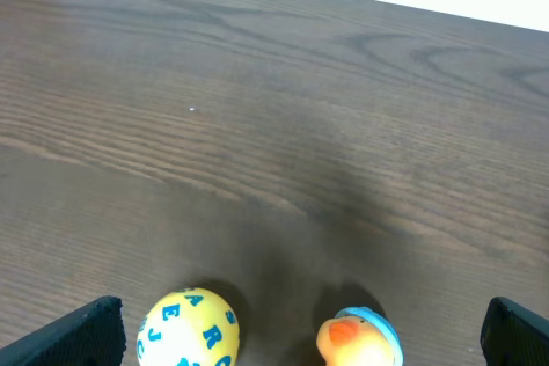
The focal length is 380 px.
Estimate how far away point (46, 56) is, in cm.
43.7
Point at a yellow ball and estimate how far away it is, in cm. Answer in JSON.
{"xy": [188, 334], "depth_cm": 22.8}
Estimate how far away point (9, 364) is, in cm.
6.4
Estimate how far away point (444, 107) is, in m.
0.424
